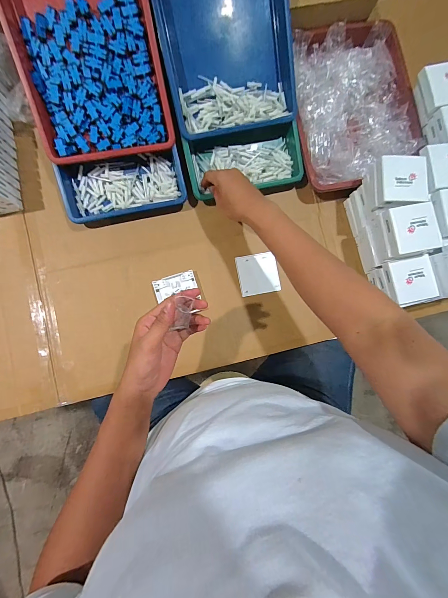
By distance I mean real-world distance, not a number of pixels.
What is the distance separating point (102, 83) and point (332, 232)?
538 millimetres

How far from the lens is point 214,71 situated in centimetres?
52.9

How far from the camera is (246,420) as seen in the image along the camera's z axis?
330mm

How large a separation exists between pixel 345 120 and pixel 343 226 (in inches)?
9.13

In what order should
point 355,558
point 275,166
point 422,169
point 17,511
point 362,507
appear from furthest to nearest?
1. point 17,511
2. point 275,166
3. point 422,169
4. point 362,507
5. point 355,558

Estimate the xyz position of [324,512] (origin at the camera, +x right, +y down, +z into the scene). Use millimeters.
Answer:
(74, 157, 202)

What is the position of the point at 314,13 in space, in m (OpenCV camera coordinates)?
(0.179, -0.561, 0.538)

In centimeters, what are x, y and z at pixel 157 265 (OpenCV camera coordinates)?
(-14.2, -7.1, 58.0)

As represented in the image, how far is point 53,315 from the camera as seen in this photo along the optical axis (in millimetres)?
560

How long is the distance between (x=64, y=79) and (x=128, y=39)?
0.444 ft

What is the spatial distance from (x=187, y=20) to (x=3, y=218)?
20.53 inches

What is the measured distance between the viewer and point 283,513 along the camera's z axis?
0.686 ft

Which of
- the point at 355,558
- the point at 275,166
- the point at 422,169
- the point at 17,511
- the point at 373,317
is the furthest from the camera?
the point at 17,511

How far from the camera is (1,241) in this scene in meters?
0.56

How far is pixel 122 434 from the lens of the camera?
1.177ft

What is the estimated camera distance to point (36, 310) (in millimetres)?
555

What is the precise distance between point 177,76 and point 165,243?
31.1 cm

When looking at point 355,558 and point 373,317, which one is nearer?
point 355,558

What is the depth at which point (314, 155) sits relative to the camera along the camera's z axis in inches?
22.58

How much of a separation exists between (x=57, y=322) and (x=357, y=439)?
1.841 feet

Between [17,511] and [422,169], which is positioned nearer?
[422,169]

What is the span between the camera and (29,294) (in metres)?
0.56

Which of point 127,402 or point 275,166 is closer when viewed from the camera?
point 127,402
